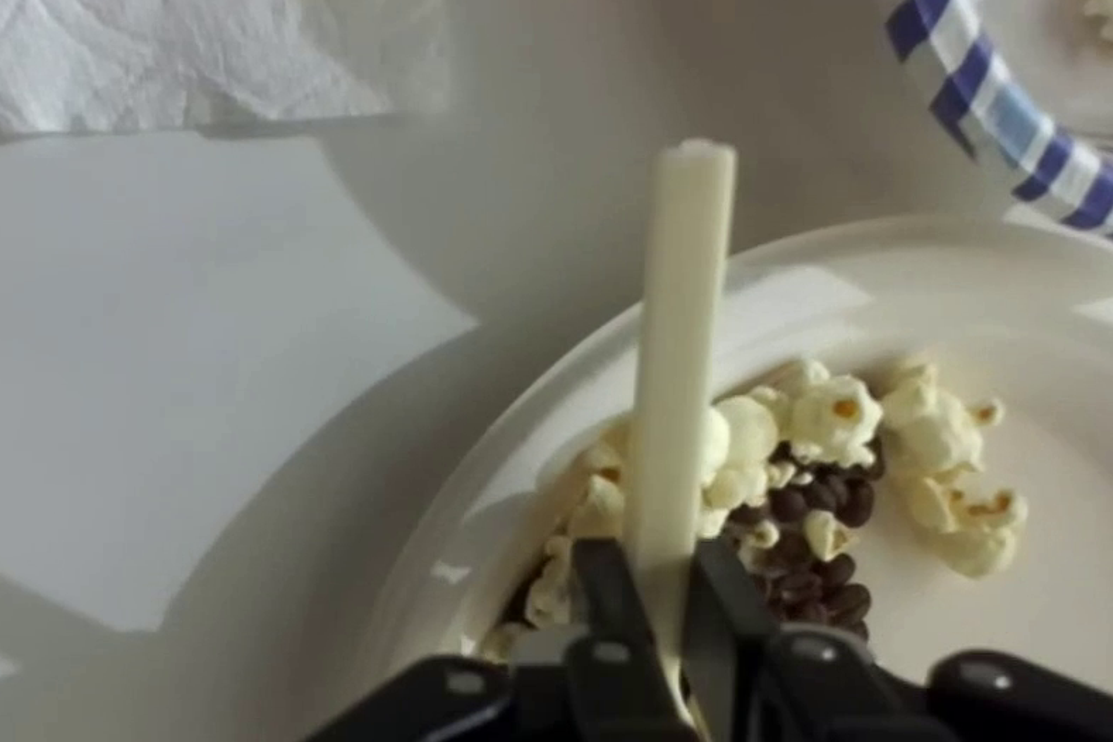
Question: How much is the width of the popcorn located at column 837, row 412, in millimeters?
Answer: around 15 mm

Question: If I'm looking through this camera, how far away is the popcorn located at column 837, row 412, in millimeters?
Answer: around 181 mm

